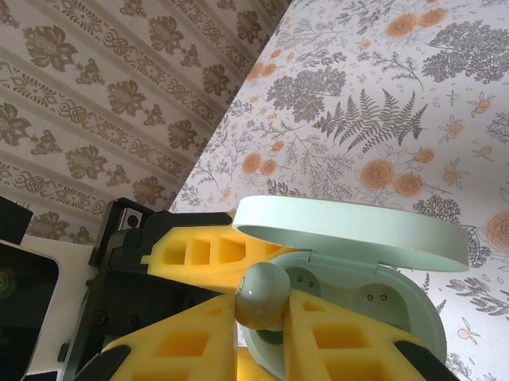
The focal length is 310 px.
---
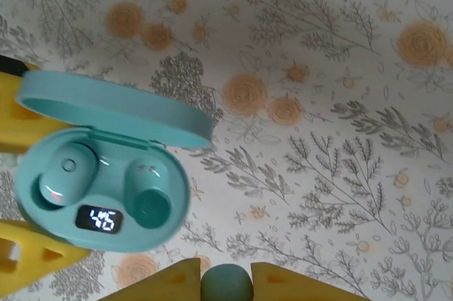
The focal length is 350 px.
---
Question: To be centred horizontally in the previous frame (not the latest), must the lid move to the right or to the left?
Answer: Left

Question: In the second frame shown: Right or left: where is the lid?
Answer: Left

